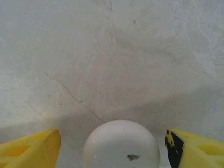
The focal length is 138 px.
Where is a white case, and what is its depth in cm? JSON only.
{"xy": [121, 143], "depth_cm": 7.6}
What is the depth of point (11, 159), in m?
0.058
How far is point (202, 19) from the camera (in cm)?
7.6
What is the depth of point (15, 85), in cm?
8.8
